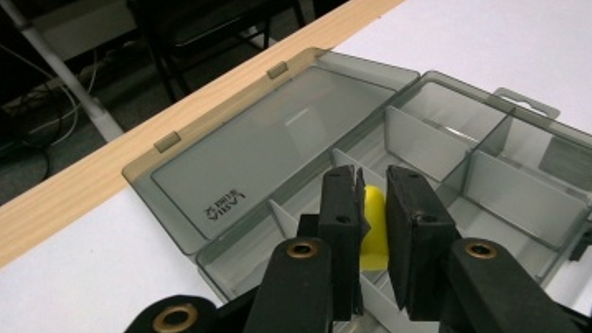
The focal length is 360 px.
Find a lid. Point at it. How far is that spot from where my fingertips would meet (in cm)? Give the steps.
Where the fingertips would meet: at (378, 202), depth ≈ 11.2 cm
Lid: at (211, 170), depth ≈ 26.8 cm
Forward = object depth − fingertip depth = 26.8 − 11.2 = 15.6 cm
Right of the fingertips ≈ -11.1 cm
Down from the fingertips ≈ -2.1 cm
Straight-line distance = √(forward² + right² + down²) = √(15.6² + (-11.1)² + (-2.1)²) = 19.3 cm
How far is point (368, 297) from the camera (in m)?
0.173
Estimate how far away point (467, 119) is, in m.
0.251
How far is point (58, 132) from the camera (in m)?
1.398
